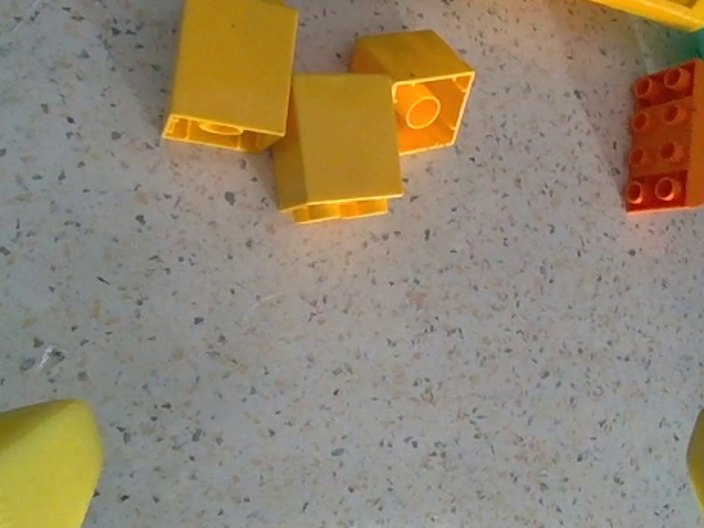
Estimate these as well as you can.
<question>Between saying the yellow lego at <233, 77> is on the photo's right and saying it is on the photo's left, which is the mistake, the second or the first?</question>
<answer>the first</answer>
<question>To centre the yellow lego at <233, 77>, which direction would be counterproductive to pan, right or left?</question>
<answer>right</answer>
